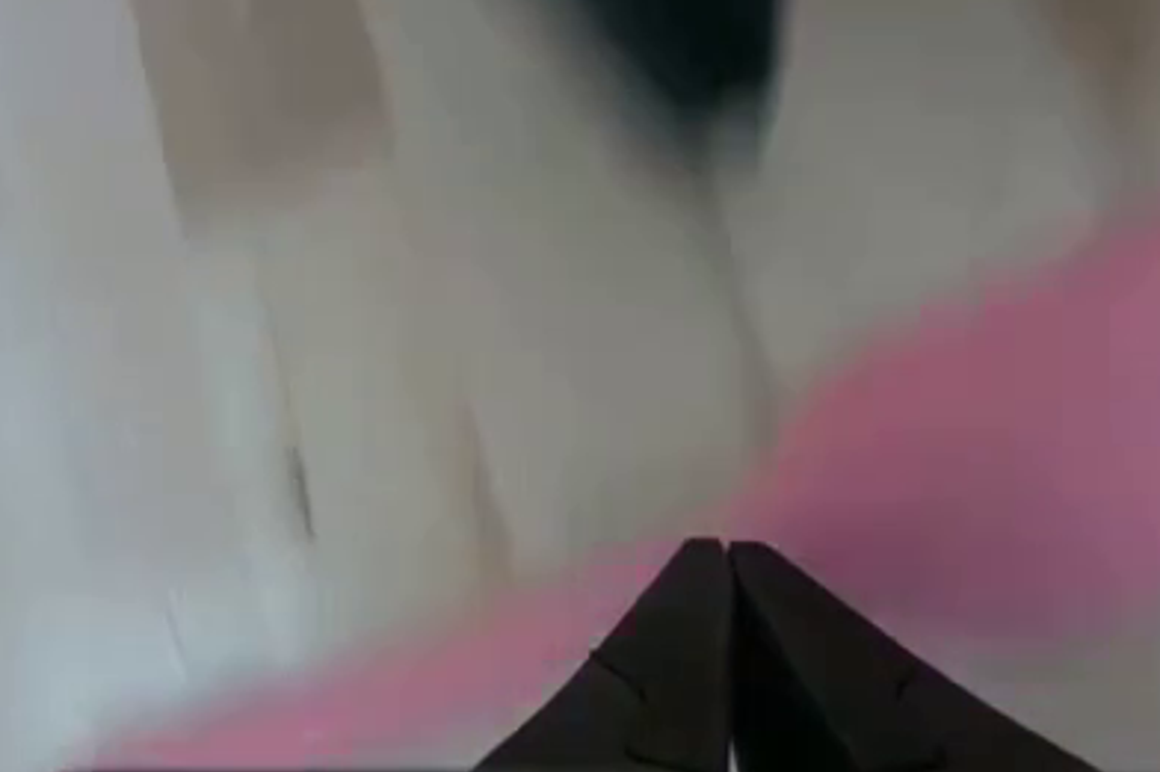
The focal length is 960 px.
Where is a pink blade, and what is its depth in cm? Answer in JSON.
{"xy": [1072, 445], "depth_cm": 10.8}
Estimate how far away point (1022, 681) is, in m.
0.108
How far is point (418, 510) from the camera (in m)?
0.141
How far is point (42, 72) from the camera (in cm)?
17.7
